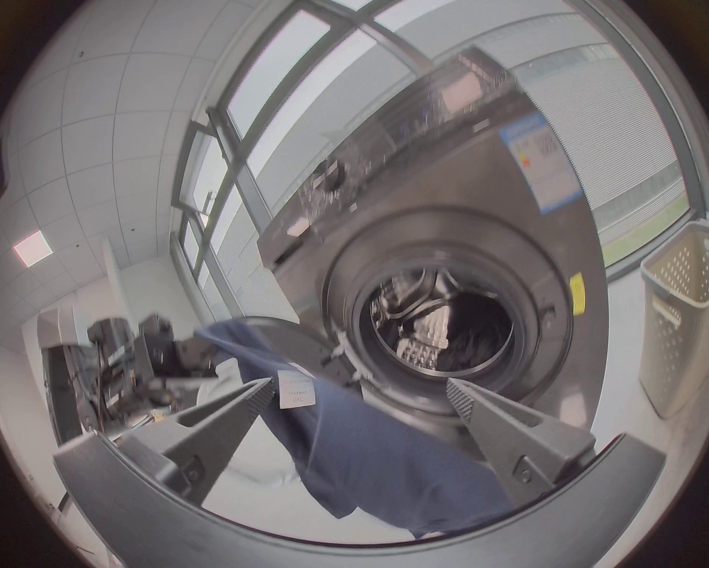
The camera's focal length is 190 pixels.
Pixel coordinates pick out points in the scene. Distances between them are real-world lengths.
Question: Judging from the image, how far is point (x=178, y=269) from point (x=378, y=226)?
Answer: roughly 4155 mm

Question: For this image, is the camera closer to point (x=336, y=129) or not, when compared with point (x=498, y=276)?
Answer: no

Question: If you measured straight from point (x=291, y=221) to point (x=336, y=129) with a ruler, what would you get?
Answer: It comes to 1043 mm.

Question: I want to know how far point (x=291, y=221) is from the camera.
Answer: Point (x=291, y=221) sits about 359 mm away.

Question: If you measured from the camera, would point (x=378, y=226) or point (x=178, y=269) be closer?
Answer: Going with point (x=378, y=226).

